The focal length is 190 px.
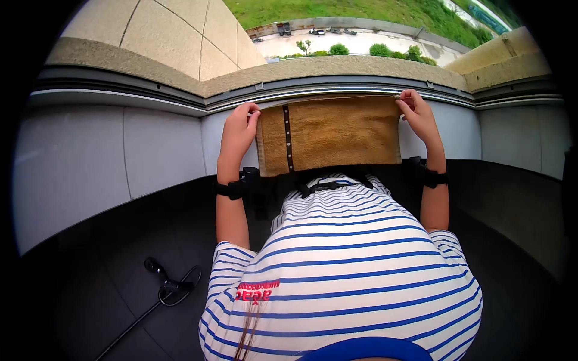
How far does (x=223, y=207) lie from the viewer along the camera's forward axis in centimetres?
35.4

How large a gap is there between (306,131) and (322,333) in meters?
0.376

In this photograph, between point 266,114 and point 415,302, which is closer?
point 415,302

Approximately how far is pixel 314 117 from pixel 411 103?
0.224 m

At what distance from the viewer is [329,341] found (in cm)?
11.9

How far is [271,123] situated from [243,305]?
365 mm

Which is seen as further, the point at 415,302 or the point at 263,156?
the point at 263,156

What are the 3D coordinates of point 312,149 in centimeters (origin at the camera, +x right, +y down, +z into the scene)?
(3.8, -9.6, 39.7)

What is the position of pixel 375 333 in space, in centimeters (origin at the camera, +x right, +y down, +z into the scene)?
(6.9, 12.0, 11.4)

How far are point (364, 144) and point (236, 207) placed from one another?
306 millimetres

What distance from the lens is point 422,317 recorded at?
115mm

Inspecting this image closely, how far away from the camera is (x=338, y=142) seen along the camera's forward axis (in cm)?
38.5

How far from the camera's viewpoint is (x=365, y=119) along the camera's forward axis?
1.215 ft

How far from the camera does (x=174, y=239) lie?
2.184 feet

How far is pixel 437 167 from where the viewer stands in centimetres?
28.9

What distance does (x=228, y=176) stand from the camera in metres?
0.337

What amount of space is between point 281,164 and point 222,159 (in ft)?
0.449

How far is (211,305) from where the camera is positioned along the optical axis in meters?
0.200

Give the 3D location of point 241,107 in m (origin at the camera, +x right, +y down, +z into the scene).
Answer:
(-0.108, -0.174, 0.336)

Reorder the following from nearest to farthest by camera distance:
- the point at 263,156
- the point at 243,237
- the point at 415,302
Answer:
the point at 415,302
the point at 243,237
the point at 263,156

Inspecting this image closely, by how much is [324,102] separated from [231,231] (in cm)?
34.3

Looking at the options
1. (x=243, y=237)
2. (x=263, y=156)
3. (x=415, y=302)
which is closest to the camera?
(x=415, y=302)
